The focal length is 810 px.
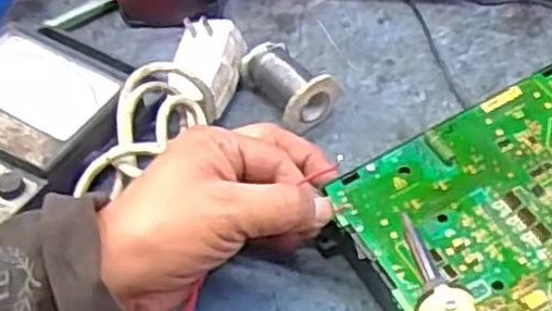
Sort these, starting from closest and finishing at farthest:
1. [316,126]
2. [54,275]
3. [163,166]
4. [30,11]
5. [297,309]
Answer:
[54,275] → [163,166] → [297,309] → [316,126] → [30,11]

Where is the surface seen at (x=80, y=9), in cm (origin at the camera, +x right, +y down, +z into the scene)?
(-14.9, -11.2, 64.0)

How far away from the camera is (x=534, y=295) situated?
40.8cm

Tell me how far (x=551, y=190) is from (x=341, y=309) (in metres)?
0.139

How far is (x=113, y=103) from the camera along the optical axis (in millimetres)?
537

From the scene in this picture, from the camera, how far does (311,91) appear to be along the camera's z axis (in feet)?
1.779

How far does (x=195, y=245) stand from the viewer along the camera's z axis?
0.409 meters

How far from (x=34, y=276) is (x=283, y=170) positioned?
142 mm

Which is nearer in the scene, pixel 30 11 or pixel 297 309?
pixel 297 309

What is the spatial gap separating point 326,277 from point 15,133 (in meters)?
0.210

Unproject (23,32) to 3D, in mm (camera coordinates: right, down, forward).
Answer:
(-173, -85, 580)

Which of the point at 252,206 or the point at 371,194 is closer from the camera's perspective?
the point at 252,206

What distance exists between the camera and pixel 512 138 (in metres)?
0.472

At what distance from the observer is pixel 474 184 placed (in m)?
0.457

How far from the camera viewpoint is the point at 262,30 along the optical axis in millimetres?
631

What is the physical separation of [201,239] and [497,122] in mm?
195

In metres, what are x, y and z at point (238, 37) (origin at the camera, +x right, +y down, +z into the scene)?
(-0.026, -0.084, 0.586)

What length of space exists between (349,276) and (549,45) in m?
0.250

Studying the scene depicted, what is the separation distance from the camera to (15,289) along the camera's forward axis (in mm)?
398

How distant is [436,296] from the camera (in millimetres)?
324

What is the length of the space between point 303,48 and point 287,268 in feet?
0.638

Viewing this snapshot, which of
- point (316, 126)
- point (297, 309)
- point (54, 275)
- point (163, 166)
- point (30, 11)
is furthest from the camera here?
point (30, 11)

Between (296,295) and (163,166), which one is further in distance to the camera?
(296,295)
